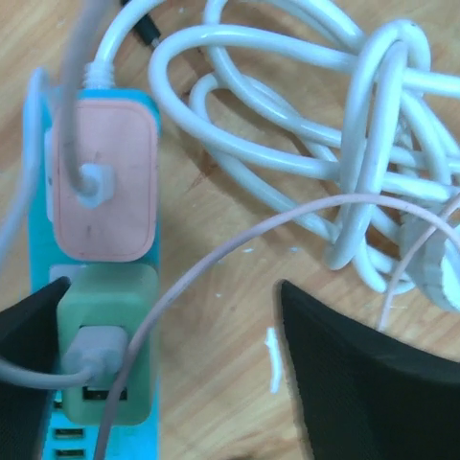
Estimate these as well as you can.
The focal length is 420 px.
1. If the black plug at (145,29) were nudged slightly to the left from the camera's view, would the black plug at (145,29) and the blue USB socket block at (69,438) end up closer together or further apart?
Closer together
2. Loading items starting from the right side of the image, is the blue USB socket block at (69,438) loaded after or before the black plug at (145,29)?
After
